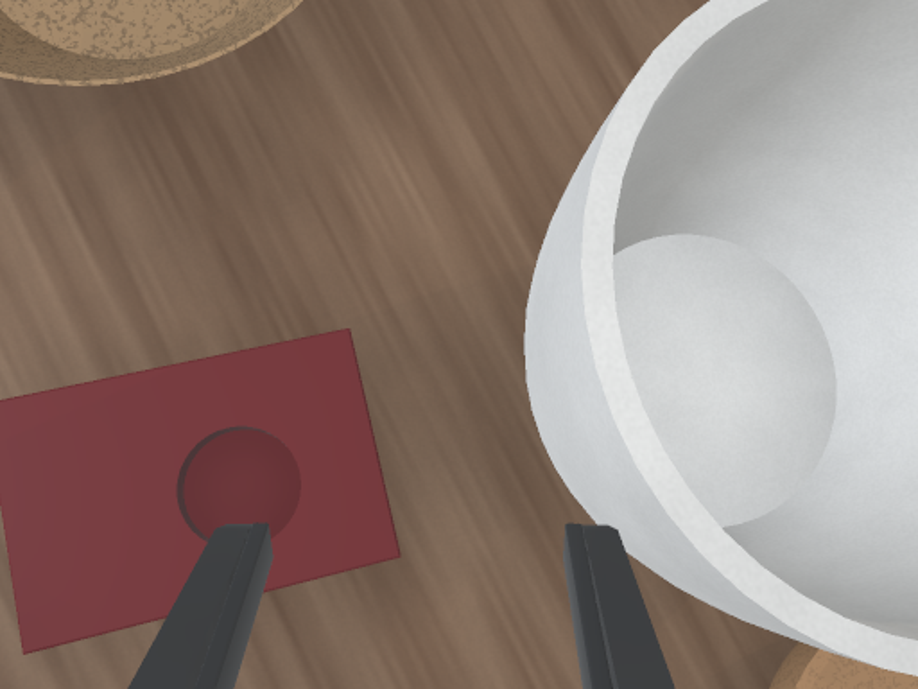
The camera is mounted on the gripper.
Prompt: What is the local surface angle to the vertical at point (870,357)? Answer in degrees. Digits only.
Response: 21

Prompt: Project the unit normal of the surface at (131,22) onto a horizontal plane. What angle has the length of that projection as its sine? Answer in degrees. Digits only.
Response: 0

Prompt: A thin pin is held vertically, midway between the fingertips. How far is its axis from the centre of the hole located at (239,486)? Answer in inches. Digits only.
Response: 1.2

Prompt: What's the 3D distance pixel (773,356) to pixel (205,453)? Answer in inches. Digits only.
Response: 5.1

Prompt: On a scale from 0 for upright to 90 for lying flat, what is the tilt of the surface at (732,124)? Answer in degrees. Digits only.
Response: 8

